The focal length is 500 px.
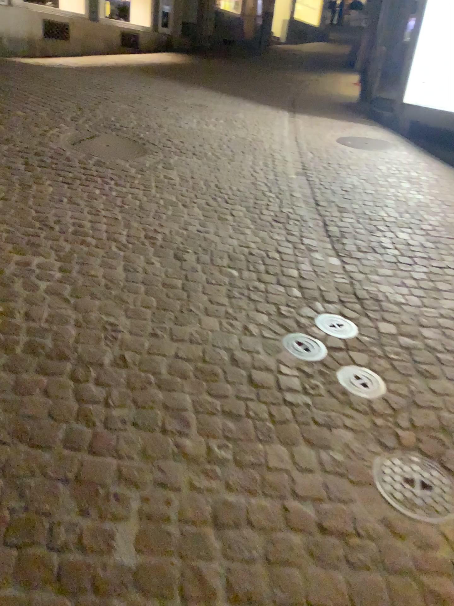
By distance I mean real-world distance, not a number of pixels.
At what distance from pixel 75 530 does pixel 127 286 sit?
4.14 feet

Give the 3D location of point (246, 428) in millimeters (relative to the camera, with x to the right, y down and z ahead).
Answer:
(69, 459, 1747)

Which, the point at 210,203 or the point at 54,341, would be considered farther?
the point at 210,203

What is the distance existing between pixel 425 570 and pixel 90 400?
1147 millimetres

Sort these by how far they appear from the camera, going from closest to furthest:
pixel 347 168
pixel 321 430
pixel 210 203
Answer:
pixel 321 430, pixel 210 203, pixel 347 168

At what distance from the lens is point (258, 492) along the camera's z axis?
1529mm

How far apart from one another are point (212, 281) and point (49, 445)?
1272mm

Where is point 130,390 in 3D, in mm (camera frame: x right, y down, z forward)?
(-344, 337, 1800)

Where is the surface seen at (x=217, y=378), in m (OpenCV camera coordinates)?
(-0.03, 0.32, 1.95)

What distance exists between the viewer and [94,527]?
1337 millimetres

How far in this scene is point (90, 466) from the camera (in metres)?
1.50

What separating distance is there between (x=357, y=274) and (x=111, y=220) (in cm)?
149

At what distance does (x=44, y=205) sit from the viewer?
2986 millimetres

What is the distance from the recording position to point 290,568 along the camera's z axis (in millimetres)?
1325

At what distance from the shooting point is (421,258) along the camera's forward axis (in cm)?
329

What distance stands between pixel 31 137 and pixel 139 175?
3.49ft

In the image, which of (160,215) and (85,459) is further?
(160,215)

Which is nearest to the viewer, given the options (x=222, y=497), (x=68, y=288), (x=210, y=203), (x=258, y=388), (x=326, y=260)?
(x=222, y=497)

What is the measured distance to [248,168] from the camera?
4.48 meters

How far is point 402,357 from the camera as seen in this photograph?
230 cm

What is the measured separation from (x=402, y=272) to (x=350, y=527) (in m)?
1.93

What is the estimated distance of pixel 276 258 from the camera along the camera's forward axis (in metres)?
2.99

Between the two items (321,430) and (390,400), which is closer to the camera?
(321,430)
